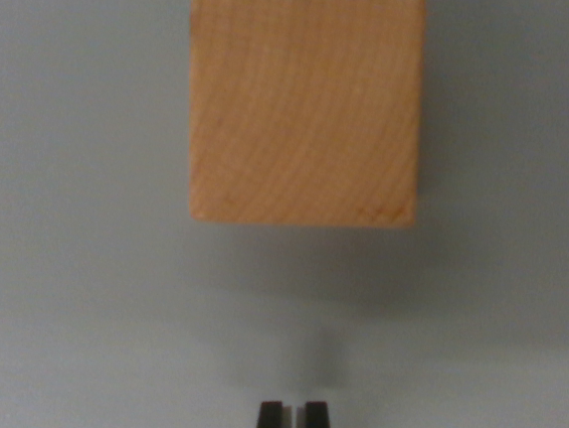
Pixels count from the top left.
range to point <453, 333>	16.3 centimeters
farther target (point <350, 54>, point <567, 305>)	point <567, 305>
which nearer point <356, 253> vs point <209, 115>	point <209, 115>
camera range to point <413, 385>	16.4 centimeters
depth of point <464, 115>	16.0 centimeters
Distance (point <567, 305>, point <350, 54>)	9.4 centimeters
